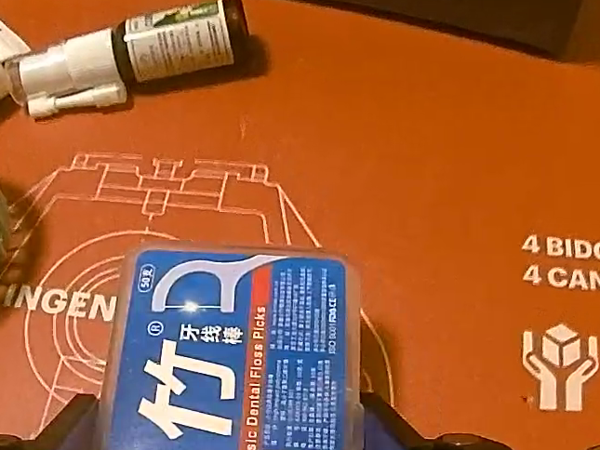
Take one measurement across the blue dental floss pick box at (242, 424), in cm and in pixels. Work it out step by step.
Actual span ≈ 4.7 cm
Opposite edges: (101, 420), (360, 428)
Apparent span = √((360 − 101)² + (428 − 420)²) = 259 px
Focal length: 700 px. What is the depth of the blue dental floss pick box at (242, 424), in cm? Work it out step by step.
Distance = focal length × actual span / apparent span = 700 × 4.7 / 259 = 12.7 cm
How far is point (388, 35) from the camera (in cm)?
24.8
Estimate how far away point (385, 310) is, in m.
0.192
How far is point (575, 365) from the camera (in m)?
0.174
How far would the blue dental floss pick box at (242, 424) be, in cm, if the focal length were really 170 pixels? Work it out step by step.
Distance = focal length × actual span / apparent span = 170 × 4.7 / 259 = 3.1 cm
